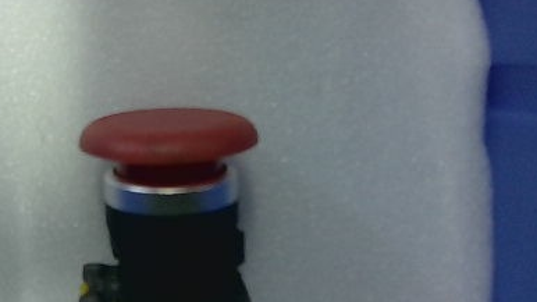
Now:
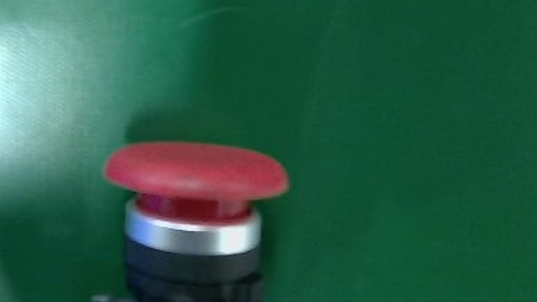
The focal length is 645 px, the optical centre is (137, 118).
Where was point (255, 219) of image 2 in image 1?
moved
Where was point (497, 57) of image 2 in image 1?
out of view
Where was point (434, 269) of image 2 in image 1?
out of view
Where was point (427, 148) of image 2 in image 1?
out of view
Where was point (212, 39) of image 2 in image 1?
out of view
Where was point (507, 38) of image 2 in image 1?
out of view
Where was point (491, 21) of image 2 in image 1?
out of view
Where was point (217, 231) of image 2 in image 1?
moved
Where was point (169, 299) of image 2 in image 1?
moved
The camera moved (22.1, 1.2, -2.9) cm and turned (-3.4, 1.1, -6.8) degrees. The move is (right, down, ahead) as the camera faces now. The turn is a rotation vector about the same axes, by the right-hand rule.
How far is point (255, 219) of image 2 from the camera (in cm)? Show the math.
In image 1: it moved, so can't triangulate
Estimated depth ≈ 14.4 cm
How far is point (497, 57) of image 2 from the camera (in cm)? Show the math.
In image 1: out of view, so can't triangulate
Estimated depth ≈ 16.4 cm
